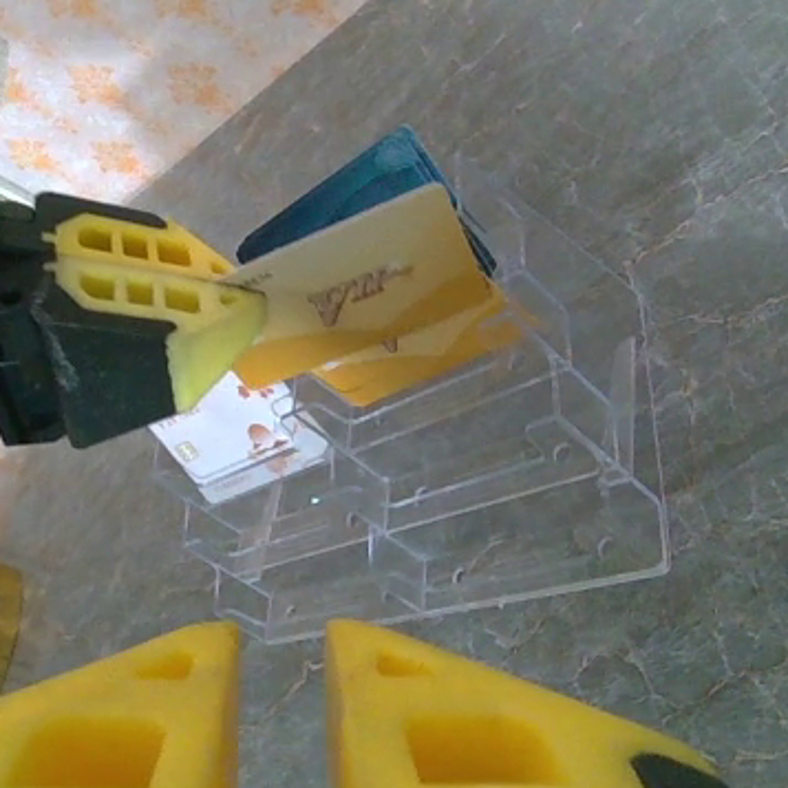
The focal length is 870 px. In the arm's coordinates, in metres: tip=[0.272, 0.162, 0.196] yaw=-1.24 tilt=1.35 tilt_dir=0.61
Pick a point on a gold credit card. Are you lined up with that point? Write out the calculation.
Gold credit card: at (380, 283)
Going straight down, the gripper lands: right of the picture
Offset right in the picture ≈ -0.050 m
Offset up in the picture ≈ 0.157 m
Picture right, in the arm's axes = (cos(yaw), sin(yaw)) = (cos(-1.24), sin(-1.24)) = (0.325, -0.946)
Picture up, in the arm's axes = (-sin(yaw), cos(yaw)) = (0.946, 0.325)
Move = offset right × picture right + offset up × picture up = -0.050 × (0.325, -0.946) + 0.157 × (0.946, 0.325) = (0.132, 0.098) m
Target = tip + move = (0.272, 0.162) + (0.132, 0.098) = (0.404, 0.260) m
Length of the move = √(0.132² + 0.098²) = 0.164 m
Lined up (within 0.02 m)? 0.164 ≥ 0.02, so no
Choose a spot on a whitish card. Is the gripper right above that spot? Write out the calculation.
Whitish card: at (241, 444)
Going straight down, the gripper lands: right of the picture
Offset right in the picture ≈ -0.167 m
Offset up in the picture ≈ 0.180 m
Picture right, in the arm's axes = (cos(yaw), sin(yaw)) = (cos(-1.24), sin(-1.24)) = (0.325, -0.946)
Picture up, in the arm's axes = (-sin(yaw), cos(yaw)) = (0.946, 0.325)
Move = offset right × picture right + offset up × picture up = -0.167 × (0.325, -0.946) + 0.180 × (0.946, 0.325) = (0.116, 0.216) m
Target = tip + move = (0.272, 0.162) + (0.116, 0.216) = (0.388, 0.378) m
Length of the move = √(0.116² + 0.216²) = 0.245 m
Lined up (within 0.02 m)? 0.245 ≥ 0.02, so no
